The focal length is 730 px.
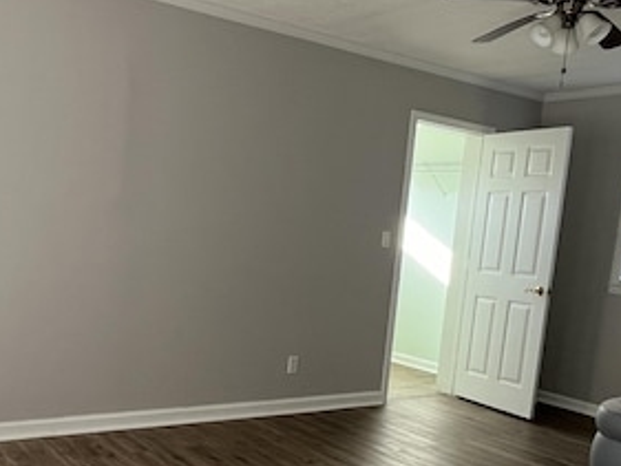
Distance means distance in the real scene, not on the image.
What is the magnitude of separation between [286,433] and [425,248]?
3.49m

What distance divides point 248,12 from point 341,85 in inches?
33.4

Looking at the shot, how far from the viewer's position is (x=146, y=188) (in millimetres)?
4224

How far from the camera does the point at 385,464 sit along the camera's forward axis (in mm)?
4044

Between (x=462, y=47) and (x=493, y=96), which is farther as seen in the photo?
(x=493, y=96)

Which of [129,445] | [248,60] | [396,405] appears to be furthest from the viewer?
[396,405]

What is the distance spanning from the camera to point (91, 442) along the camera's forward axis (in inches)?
152

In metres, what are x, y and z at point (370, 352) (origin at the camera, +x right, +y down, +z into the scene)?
(0.43, 0.90, 5.39)

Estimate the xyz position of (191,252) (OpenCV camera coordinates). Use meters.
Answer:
(-0.74, 0.13, 4.43)

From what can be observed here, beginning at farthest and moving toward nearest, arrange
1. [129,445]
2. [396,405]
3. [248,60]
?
[396,405] > [248,60] > [129,445]

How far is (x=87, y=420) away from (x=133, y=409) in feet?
0.98

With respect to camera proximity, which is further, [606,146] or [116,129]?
[606,146]

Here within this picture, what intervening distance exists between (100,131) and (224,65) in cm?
91

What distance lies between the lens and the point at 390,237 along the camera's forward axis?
5395 mm

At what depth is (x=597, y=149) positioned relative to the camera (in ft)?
19.6

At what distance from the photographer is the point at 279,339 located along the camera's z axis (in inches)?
192

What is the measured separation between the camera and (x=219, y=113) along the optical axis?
452 cm

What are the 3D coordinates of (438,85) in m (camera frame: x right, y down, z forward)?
(0.92, -1.06, 5.64)

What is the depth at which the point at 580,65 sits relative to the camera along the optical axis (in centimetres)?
532

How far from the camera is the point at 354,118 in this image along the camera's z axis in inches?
203

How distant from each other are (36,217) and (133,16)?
1241mm

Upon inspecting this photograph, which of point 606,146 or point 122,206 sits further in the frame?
point 606,146

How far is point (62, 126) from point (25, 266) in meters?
0.77
